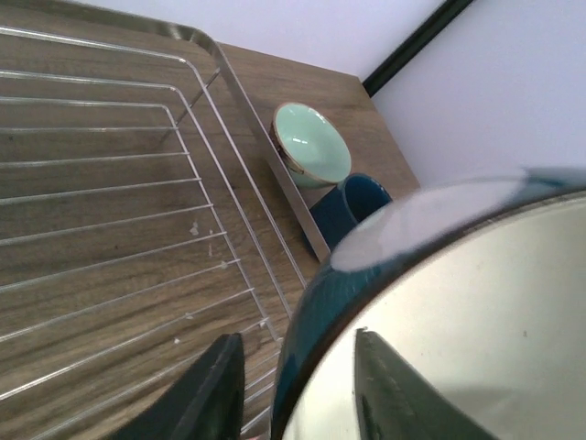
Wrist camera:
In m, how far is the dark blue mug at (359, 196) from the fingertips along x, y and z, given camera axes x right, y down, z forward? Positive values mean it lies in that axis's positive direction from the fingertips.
(0.073, -0.066, 0.326)
